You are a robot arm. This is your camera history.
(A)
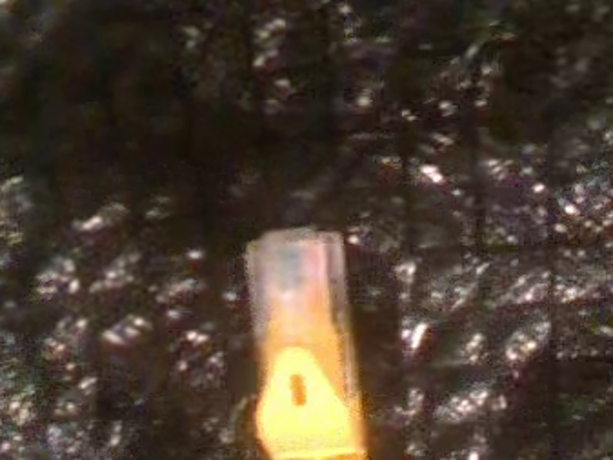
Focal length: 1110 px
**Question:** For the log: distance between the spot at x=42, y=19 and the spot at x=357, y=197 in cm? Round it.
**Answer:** roughly 4 centimeters

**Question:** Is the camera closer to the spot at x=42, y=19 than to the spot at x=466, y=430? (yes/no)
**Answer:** yes

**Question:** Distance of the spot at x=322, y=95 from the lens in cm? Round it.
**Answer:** roughly 13 centimeters

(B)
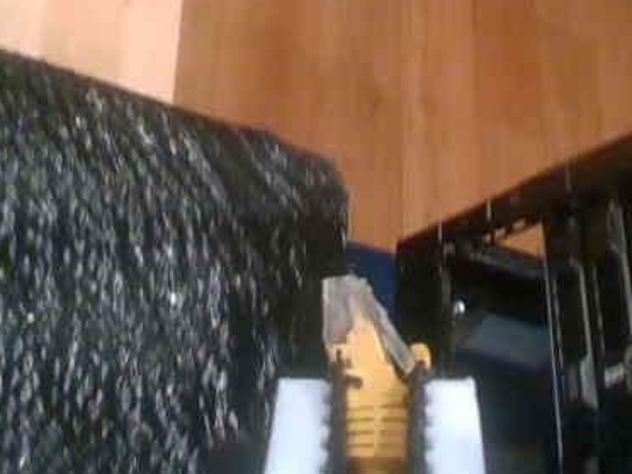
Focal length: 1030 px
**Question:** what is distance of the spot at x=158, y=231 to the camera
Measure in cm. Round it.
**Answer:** roughly 53 centimeters

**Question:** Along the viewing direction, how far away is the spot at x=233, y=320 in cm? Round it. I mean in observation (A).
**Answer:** roughly 14 centimeters

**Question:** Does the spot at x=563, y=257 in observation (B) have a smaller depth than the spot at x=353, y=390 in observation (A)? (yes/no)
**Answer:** no

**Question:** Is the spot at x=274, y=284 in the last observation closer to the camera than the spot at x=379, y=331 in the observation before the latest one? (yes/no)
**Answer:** no

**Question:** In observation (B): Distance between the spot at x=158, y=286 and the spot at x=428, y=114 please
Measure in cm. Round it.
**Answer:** roughly 153 centimeters

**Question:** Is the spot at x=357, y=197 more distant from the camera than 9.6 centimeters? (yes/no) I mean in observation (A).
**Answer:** yes

